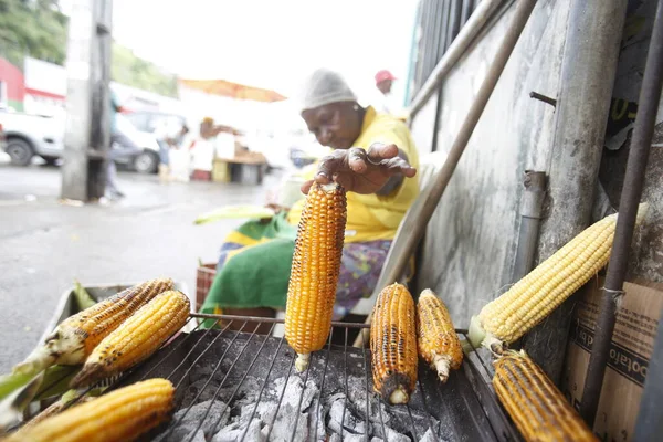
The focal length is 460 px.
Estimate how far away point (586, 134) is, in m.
0.84
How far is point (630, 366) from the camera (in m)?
0.76
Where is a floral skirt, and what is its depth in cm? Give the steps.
Pixel: (272, 265)
Opposite edges: (217, 270), (380, 267)
Span in the image = √((380 - 217)² + (270 - 267)²) = 163 px
Real span ≈ 50.0 cm
Distance = focal length · real span / span in the image = 460 · 50.0 / 163 = 141.1 cm
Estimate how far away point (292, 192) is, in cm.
190.1
